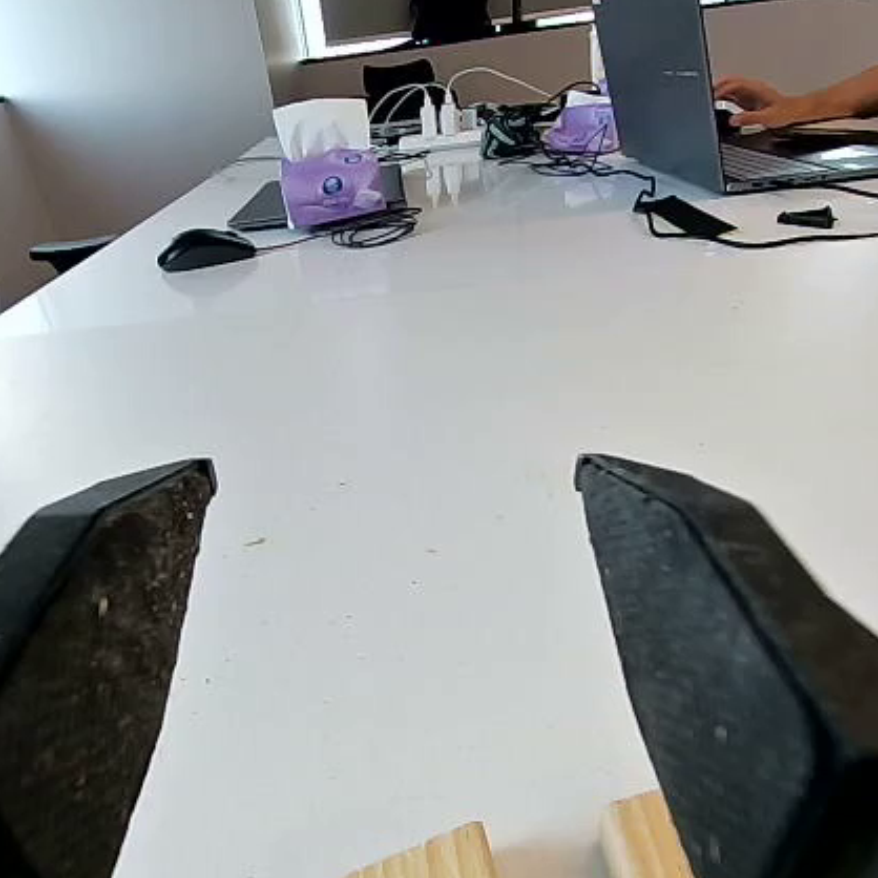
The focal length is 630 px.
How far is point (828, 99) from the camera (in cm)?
87.2
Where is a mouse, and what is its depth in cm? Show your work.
Pixel: (204, 253)
Endpoints: (161, 255), (248, 240)
Apparent size = √((248 − 161)² + (255 − 240)²) = 88 px
Physical size ≈ 10.0 cm
Distance = focal length × physical size / apparent size = 630 × 10.0 / 88 = 71.6 cm
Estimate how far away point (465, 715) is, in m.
0.199
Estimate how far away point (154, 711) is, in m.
0.078
